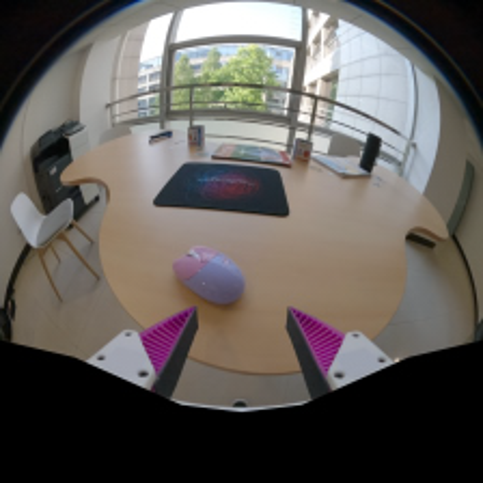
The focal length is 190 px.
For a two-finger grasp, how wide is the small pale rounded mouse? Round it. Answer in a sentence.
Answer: I'd put it at 2 inches.
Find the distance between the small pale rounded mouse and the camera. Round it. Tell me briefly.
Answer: Looks like 9 inches.
